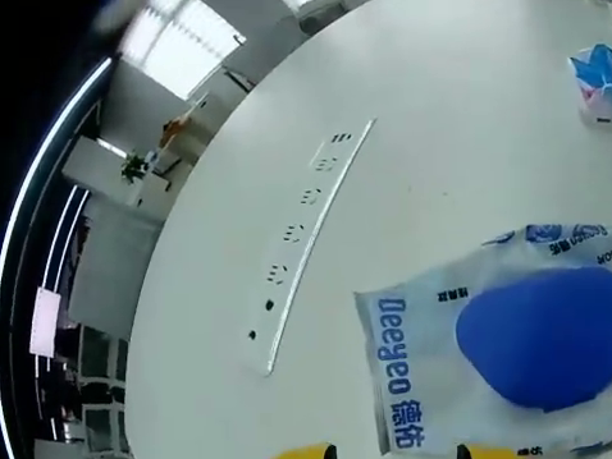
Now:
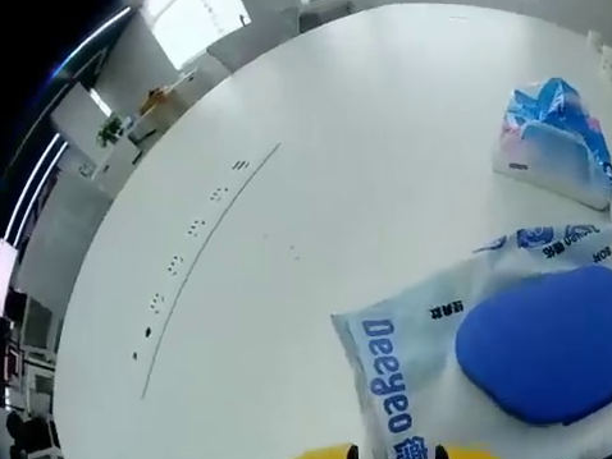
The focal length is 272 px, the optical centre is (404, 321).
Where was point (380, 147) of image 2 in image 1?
[485, 111]
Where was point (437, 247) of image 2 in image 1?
[571, 184]
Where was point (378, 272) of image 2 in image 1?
[534, 206]
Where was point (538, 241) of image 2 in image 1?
moved
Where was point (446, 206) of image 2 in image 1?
[563, 153]
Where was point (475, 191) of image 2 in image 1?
[579, 141]
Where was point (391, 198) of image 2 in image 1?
[518, 150]
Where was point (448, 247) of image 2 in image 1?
[579, 183]
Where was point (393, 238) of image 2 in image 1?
[535, 179]
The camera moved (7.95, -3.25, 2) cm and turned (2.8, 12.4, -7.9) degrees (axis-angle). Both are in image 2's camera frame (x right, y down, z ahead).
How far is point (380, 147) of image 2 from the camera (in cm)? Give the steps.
In image 1: (485, 111)
Lens distortion: too large to triangulate
Depth by eye ≈ 19.8 cm
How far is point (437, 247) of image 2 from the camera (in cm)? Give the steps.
In image 1: (571, 184)
Lens distortion: too large to triangulate
Depth by eye ≈ 16.4 cm
